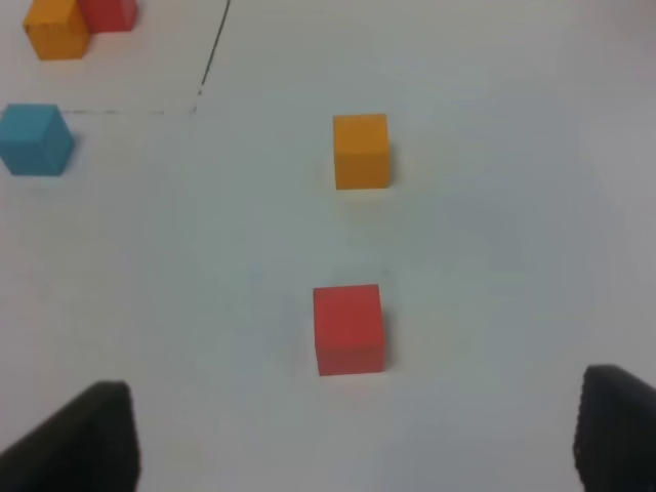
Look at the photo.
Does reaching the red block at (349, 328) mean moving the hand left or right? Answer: Right.
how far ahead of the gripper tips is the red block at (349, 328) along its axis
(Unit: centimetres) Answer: 20 cm.
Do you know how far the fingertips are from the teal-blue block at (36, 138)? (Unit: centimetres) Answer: 39 cm.
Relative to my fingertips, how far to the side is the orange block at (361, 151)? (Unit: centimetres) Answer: Right by 3 cm.
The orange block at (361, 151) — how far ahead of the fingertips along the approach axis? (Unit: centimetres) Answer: 32 cm.
